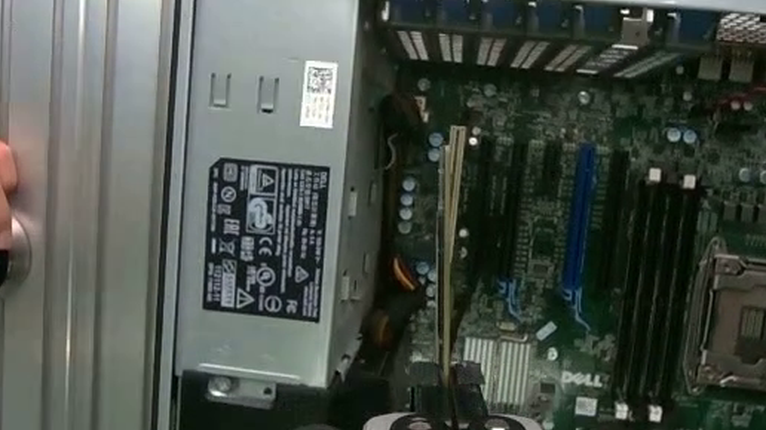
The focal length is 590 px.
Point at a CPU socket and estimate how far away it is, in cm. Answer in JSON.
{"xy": [754, 315], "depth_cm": 36.3}
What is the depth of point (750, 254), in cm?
36.1
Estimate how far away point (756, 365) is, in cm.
36.2
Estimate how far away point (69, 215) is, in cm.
42.2
